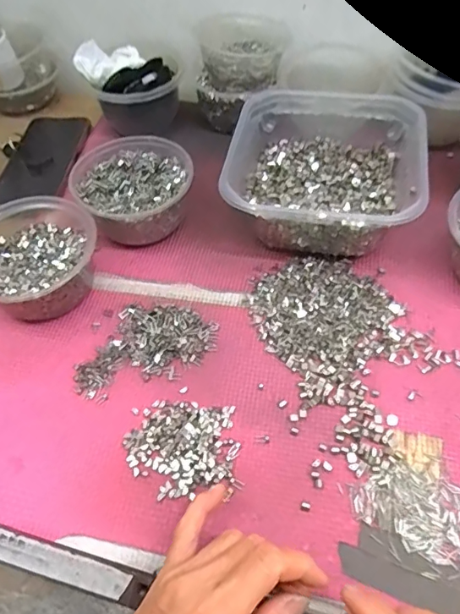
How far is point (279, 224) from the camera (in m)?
0.435
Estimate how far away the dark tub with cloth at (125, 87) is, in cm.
57.5
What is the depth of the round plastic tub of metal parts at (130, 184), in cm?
49.0
